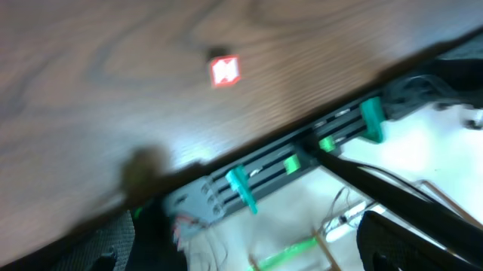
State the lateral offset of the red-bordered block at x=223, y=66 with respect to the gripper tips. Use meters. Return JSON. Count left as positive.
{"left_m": 0.02}
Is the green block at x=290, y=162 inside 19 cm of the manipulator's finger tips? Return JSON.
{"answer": false}
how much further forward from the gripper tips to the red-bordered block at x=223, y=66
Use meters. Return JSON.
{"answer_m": 0.23}
